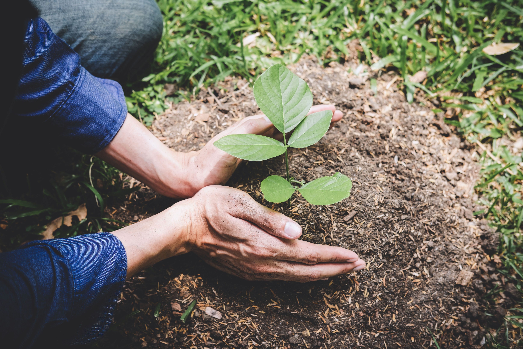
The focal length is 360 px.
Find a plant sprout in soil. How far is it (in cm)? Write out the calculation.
Position in the image: (286, 120)
Edge pixels: (264, 71), (311, 203)
Span in the image = sqrt((311 - 264)^2 + (203 - 71)^2) = 140 px
Physical span ≈ 14.5 cm
Depth = focal length * physical span / span in the image = 360 * 14.5 / 140 = 37.3 cm
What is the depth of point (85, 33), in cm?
51.1
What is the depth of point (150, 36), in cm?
55.2
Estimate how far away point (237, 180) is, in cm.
45.5
